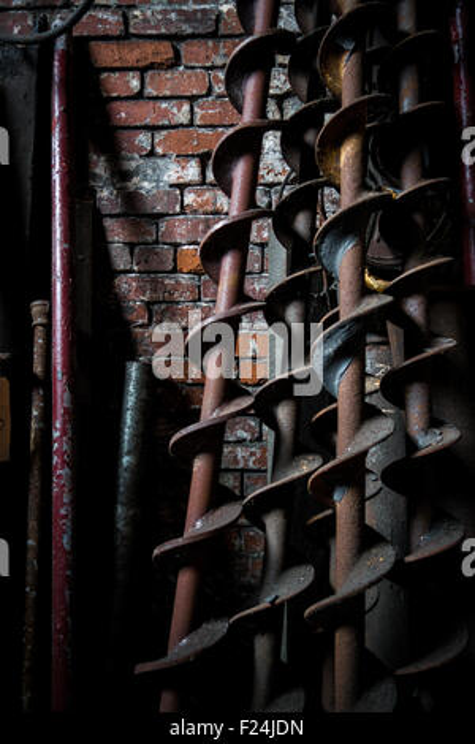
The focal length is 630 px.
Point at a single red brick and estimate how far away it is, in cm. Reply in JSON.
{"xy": [173, 21], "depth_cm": 162.6}
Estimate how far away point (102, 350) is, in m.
1.64
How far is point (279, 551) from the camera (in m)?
1.21
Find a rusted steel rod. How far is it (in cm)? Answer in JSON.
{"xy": [60, 379], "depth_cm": 142.2}
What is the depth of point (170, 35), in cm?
162.9
